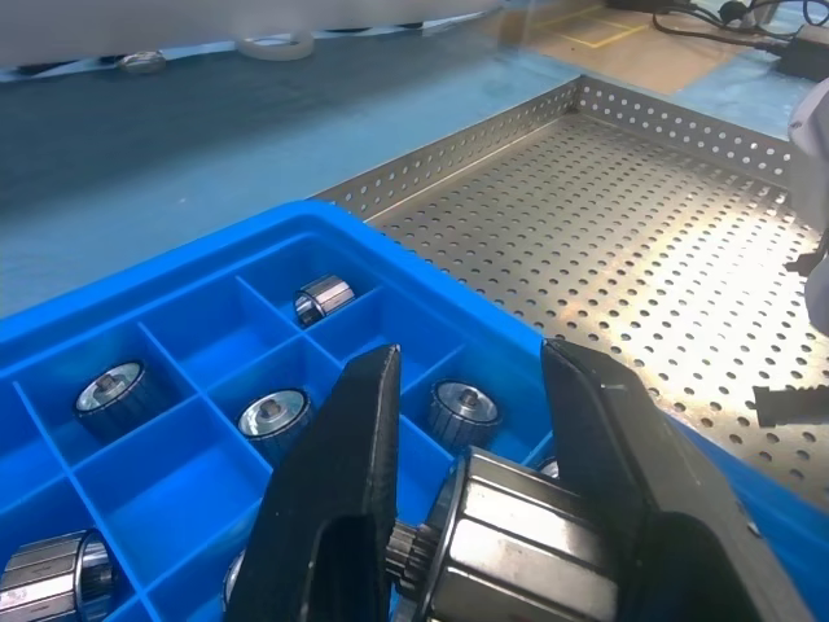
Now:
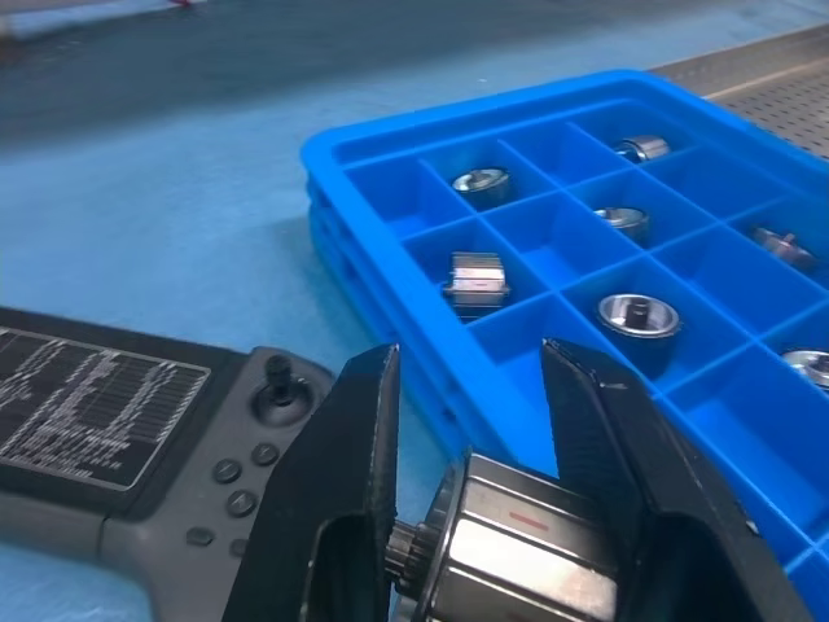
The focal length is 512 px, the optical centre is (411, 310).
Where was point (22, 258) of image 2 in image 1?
out of view
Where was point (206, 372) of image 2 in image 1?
out of view
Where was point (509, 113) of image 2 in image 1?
[142, 293]
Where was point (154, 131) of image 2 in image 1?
out of view
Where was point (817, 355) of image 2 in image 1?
hidden
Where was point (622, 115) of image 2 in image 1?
[304, 254]
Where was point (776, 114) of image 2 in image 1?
[490, 201]
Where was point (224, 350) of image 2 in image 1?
out of view
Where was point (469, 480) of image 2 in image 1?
on the gripper
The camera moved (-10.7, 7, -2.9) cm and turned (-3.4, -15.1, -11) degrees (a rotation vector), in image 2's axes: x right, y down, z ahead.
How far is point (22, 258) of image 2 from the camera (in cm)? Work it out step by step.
Match in image 1: out of view, so can't triangulate
Estimated depth ~ 25.9 cm
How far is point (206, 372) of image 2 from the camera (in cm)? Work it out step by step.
Match in image 1: out of view, so can't triangulate
Estimated depth ~ 18.3 cm
